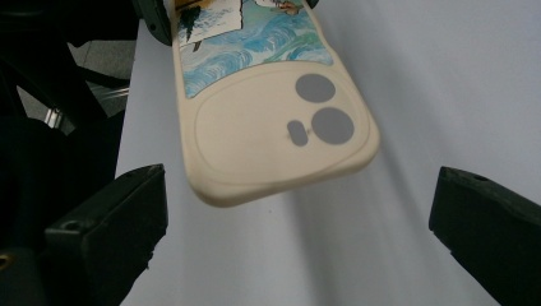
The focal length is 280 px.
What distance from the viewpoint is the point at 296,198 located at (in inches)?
8.11

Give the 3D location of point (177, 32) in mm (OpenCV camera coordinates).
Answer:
(-50, -65, 149)

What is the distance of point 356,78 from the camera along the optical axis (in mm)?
254

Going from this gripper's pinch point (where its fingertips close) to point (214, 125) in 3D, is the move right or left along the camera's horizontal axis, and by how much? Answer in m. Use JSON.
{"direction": "left", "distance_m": 0.032}

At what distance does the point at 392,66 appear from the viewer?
0.837ft

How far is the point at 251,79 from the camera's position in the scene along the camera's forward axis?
12.7cm

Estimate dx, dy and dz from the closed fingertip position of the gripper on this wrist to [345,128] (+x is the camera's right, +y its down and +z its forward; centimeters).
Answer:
(2.2, -1.7, 0.1)

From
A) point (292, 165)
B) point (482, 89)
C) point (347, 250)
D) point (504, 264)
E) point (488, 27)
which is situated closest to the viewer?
point (504, 264)

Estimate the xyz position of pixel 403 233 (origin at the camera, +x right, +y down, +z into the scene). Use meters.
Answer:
(0.089, 0.054, 0.183)

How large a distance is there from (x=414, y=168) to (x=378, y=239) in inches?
2.39

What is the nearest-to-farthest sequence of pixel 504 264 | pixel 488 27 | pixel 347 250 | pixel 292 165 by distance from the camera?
1. pixel 504 264
2. pixel 292 165
3. pixel 347 250
4. pixel 488 27

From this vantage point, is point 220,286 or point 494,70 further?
point 494,70

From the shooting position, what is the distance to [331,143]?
11.0cm

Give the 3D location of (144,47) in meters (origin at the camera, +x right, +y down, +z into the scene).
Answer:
(-0.145, -0.122, 0.320)

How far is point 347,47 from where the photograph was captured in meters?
0.275

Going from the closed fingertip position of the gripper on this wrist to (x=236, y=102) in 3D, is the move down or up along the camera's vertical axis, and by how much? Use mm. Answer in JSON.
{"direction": "up", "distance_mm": 28}

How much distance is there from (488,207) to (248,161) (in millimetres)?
75

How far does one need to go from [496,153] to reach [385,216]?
97mm

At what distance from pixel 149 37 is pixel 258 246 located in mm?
279

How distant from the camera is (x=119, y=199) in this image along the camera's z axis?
66mm

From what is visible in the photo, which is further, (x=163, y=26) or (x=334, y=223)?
(x=334, y=223)

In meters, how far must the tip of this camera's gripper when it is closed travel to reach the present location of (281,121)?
0.020

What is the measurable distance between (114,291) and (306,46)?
124 mm

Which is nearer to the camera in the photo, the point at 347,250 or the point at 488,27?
the point at 347,250

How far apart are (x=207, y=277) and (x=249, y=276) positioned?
29 millimetres

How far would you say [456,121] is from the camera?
0.219 metres

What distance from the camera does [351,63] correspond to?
26.4 cm
